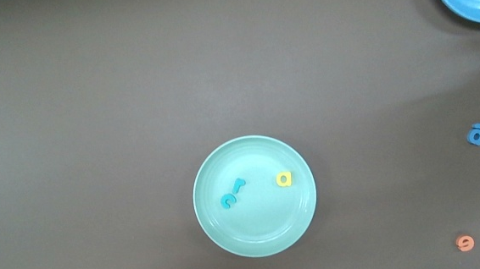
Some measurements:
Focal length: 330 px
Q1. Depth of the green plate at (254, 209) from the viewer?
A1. 54.8 centimeters

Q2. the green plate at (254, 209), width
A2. 19.5 centimeters

